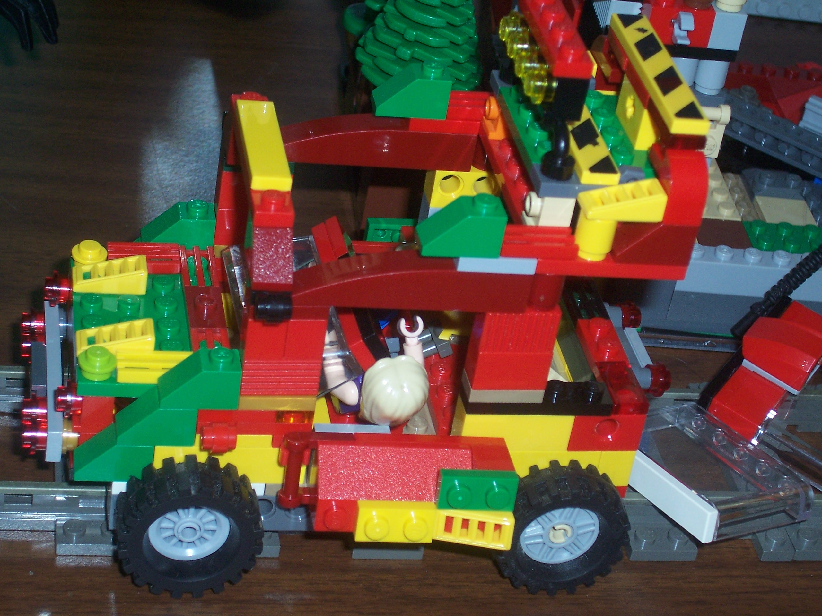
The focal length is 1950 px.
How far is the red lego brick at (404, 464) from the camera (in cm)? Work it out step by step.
Opposite edges: (317, 467), (472, 467)
Physical span ≈ 3.2 cm
Span in pixels = 472 - 317 = 155 px
Distance from the camera = focal length * physical span / span in pixels = 1950 * 3.2 / 155 = 40.3 cm
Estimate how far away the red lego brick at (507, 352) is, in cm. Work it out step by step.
Opposite edges: (468, 346), (553, 346)
Physical span ≈ 1.8 cm
Span in pixels = 553 - 468 = 85 px
Distance from the camera = focal length * physical span / span in pixels = 1950 * 1.8 / 85 = 41.3 cm
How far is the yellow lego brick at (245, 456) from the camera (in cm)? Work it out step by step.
Opposite edges: (152, 462), (284, 467)
Physical span ≈ 2.8 cm
Span in pixels = sqrt((284 - 152)^2 + (467 - 462)^2) = 132 px
Distance from the camera = focal length * physical span / span in pixels = 1950 * 2.8 / 132 = 41.4 cm
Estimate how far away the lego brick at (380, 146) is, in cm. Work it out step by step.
Opposite edges: (281, 135), (475, 147)
Physical span ≈ 4.3 cm
Span in pixels = sqrt((475 - 281)^2 + (147 - 135)^2) = 194 px
Distance from the camera = focal length * physical span / span in pixels = 1950 * 4.3 / 194 = 43.2 cm
